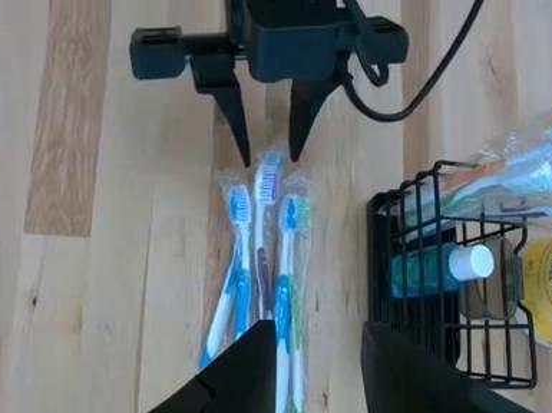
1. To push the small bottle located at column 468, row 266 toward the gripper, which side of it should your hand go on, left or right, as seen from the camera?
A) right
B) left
A) right
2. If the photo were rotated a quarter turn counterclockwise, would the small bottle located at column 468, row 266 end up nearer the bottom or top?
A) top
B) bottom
A) top
